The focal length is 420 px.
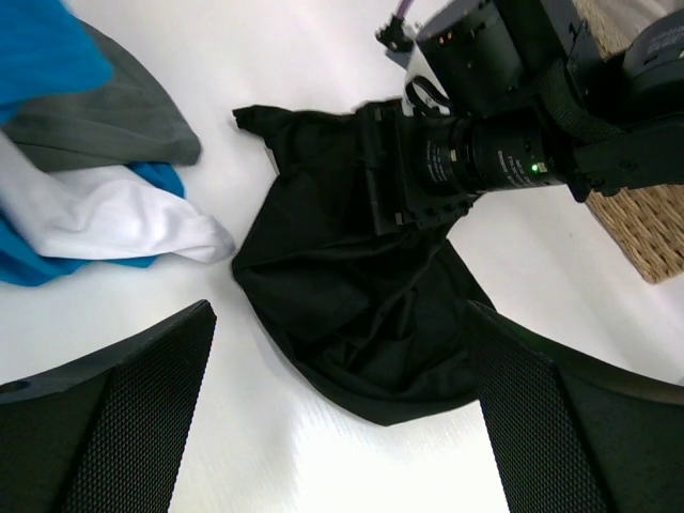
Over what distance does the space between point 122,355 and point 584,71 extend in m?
0.238

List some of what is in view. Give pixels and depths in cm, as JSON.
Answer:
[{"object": "white cloth", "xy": [128, 219], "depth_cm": 32.5}, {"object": "grey garment", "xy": [118, 112], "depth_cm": 38.6}, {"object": "t-shirt", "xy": [342, 310], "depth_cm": 33.1}, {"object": "basket", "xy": [631, 230], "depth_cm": 47.9}]

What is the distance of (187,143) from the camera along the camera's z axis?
0.393 m

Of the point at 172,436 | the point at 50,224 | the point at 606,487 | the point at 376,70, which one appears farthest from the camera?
the point at 376,70

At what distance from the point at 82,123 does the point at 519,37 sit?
340 mm

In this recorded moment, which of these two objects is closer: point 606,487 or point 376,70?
point 606,487

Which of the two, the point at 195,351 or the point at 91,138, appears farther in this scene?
the point at 91,138

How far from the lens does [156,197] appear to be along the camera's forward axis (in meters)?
0.340

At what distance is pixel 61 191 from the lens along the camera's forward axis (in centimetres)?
29.1

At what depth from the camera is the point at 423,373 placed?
35.3 centimetres

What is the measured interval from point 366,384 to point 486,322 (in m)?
0.223

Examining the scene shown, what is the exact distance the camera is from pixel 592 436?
0.074 m

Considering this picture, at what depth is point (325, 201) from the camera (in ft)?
1.230

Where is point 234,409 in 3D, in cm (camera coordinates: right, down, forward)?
(-8.5, 11.6, 32.2)

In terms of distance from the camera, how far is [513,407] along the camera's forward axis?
0.356 ft

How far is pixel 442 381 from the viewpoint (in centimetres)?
35.2

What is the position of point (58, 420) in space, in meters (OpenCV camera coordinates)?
(-0.048, 0.027, 0.069)

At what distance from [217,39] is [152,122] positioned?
0.159 meters
